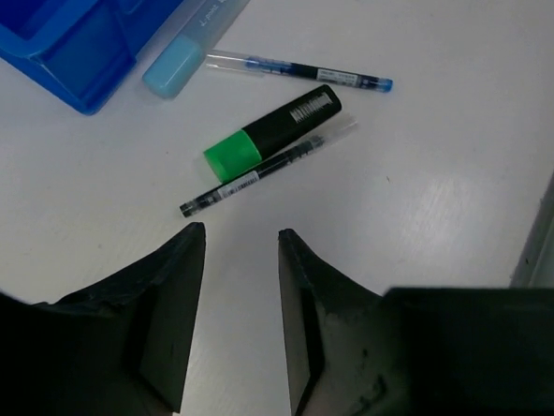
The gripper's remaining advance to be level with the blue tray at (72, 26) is 10.6 centimetres.
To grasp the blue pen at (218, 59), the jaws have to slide left.
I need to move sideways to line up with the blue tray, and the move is 9.0 centimetres to the left.
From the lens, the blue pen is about 27.9 centimetres away.
